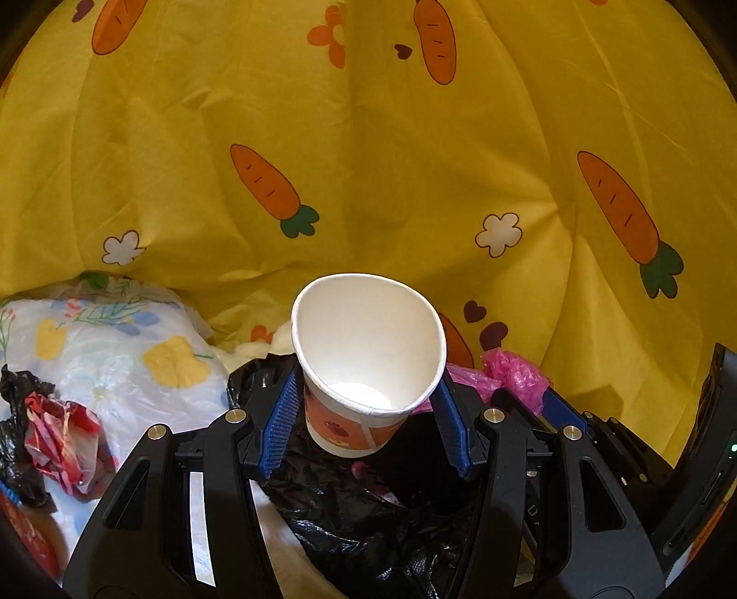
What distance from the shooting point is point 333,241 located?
0.387m

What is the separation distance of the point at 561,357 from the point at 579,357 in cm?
3.7

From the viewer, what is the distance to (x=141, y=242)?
254 millimetres

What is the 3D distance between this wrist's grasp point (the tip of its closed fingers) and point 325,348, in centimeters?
2.2

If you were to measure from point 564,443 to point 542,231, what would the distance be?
0.351 metres

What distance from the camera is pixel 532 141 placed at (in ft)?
0.880

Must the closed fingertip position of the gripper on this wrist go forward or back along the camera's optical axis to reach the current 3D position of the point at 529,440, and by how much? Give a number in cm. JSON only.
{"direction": "back", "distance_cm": 6.5}

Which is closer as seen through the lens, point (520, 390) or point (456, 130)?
point (520, 390)

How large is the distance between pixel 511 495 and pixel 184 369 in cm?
29.6

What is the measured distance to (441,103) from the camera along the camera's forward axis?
0.310 metres

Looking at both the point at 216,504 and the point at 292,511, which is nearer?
the point at 216,504

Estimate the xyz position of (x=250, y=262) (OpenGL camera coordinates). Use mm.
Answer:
(-189, 51, -435)

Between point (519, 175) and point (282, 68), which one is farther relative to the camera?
point (519, 175)

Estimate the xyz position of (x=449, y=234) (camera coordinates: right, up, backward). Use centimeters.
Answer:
(11.6, 8.2, -37.2)

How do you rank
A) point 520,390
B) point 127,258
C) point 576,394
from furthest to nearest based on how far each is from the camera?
point 127,258 → point 576,394 → point 520,390

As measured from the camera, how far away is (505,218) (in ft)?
1.109

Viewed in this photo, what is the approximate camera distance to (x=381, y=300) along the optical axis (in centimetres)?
13.3

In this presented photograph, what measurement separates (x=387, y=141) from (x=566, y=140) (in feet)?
0.765

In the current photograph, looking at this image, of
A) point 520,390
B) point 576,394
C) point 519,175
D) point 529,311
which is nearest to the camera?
point 520,390

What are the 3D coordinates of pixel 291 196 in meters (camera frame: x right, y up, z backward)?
(-0.098, 0.128, -0.348)

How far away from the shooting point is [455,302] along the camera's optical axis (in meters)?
0.417

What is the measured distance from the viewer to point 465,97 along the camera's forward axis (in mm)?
288

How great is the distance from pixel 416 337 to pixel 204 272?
0.381m

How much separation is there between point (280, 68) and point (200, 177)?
18.4 cm

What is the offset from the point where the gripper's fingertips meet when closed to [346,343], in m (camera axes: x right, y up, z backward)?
(-0.008, 0.012, 0.003)

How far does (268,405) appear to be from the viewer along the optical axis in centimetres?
8.2

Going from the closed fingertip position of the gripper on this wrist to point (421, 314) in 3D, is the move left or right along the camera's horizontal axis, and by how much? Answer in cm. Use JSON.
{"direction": "right", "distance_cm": 2.6}
